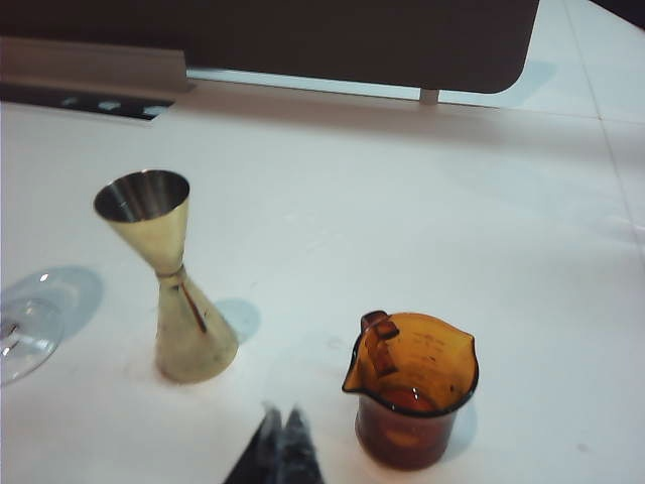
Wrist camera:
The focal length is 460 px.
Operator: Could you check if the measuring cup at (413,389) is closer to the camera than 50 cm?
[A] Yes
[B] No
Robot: A
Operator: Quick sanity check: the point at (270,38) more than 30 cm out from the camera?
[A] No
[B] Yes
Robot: B
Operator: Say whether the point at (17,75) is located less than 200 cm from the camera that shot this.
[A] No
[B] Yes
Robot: B
